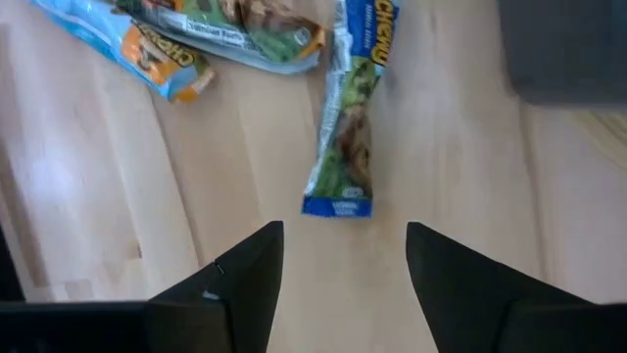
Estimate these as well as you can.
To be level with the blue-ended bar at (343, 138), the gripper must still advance 0.07 m.
